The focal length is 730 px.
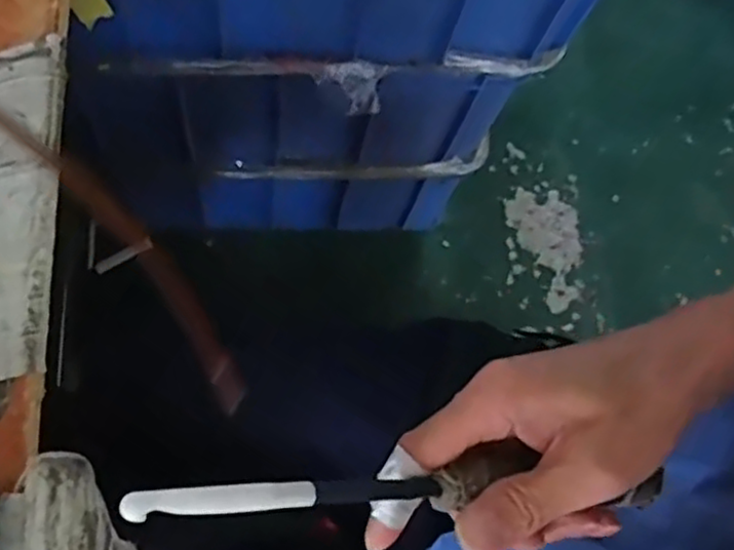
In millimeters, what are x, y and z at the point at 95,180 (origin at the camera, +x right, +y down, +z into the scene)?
(-409, -143, 1068)

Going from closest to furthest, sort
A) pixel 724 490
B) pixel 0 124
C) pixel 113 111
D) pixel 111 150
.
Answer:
pixel 724 490, pixel 0 124, pixel 113 111, pixel 111 150

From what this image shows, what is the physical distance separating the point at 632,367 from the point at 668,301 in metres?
1.207

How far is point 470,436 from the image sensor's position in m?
0.314

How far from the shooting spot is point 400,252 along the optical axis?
1.354 meters

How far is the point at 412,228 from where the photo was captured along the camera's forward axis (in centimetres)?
136.9

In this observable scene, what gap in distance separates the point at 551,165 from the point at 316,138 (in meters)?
0.685

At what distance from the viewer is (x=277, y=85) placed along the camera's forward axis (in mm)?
861

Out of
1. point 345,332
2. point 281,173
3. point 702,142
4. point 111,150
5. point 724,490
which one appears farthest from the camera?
point 702,142

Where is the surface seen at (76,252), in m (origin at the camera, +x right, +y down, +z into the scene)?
(-0.511, -0.039, 1.237)

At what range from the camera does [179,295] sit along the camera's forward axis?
4.428 ft

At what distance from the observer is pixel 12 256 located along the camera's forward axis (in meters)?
0.404

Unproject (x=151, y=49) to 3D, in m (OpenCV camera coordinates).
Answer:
(-0.234, -0.243, 0.778)

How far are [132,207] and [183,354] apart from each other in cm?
35.1

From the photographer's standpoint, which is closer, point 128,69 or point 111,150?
point 128,69

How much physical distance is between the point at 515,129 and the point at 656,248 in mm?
355

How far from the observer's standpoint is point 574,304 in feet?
4.550

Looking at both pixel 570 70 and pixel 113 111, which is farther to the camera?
pixel 570 70

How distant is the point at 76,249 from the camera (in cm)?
123.6

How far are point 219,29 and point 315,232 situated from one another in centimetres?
60.3

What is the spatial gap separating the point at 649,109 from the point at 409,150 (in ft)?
2.814

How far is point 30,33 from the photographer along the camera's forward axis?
1.491 ft

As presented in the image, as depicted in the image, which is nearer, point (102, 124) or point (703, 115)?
point (102, 124)
